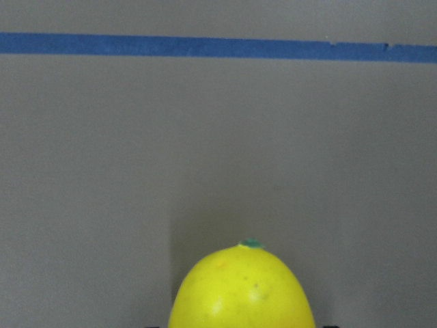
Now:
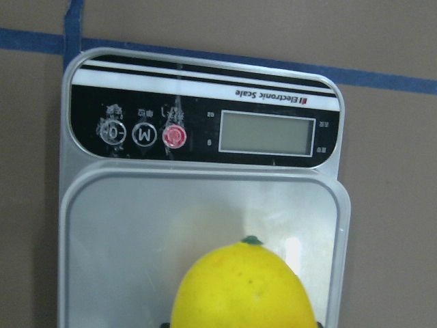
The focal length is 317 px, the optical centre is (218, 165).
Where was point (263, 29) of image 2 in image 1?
out of view
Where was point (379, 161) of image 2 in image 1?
out of view
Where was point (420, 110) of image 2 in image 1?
out of view
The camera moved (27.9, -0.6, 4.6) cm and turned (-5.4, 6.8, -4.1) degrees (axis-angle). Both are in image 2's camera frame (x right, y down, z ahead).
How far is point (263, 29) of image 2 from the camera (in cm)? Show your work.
Same point in image 1: out of view, so can't triangulate
Depth ≈ 18.6 cm
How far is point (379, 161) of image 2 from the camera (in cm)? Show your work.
Same point in image 1: out of view, so can't triangulate
Depth ≈ 21.8 cm
